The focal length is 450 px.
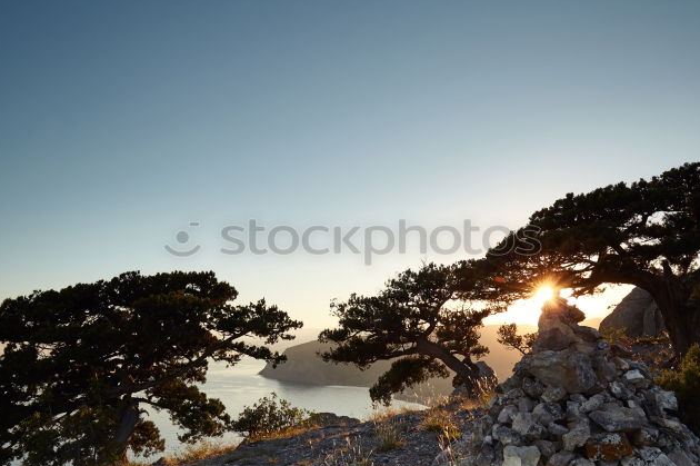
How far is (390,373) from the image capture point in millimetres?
22407

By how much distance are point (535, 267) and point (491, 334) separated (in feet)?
17.7

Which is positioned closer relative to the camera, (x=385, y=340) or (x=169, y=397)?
(x=169, y=397)

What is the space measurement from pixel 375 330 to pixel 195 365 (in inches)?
320

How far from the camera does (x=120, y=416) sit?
1526 centimetres

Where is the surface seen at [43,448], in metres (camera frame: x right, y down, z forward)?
(-7.47, 5.31, 10.81)

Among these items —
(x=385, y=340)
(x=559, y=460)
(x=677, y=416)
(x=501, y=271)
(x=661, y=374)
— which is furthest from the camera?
(x=385, y=340)

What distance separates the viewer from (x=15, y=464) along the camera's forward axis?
1585 centimetres

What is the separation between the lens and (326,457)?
9.58 meters

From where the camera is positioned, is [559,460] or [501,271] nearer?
[559,460]

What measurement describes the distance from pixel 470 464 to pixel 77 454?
1025 cm

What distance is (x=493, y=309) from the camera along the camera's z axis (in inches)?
824

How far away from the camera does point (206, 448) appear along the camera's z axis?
1305cm

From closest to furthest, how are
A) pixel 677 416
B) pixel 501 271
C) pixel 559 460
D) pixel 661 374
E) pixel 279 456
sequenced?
pixel 559 460, pixel 677 416, pixel 661 374, pixel 279 456, pixel 501 271

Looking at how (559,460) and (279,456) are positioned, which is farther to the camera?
(279,456)

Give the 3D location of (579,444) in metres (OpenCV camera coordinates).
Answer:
(2.65, 2.45, 5.07)

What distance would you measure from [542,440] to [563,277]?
514 inches

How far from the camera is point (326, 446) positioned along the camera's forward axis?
1076 centimetres

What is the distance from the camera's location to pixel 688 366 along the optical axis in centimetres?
796

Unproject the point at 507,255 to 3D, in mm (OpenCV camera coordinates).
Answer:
(5943, 909, 16777)

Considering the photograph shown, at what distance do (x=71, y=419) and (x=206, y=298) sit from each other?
651 centimetres

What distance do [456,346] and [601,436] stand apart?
16.8 m

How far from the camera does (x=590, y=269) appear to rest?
16699 millimetres
